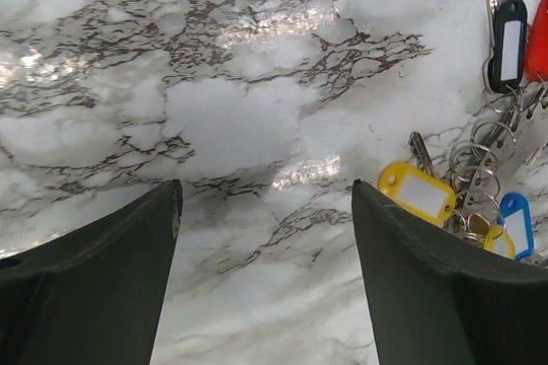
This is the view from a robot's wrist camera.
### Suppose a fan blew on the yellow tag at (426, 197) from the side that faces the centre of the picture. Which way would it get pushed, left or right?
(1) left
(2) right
(2) right

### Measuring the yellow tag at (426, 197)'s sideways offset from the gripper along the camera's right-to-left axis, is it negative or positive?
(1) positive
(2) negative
(2) negative

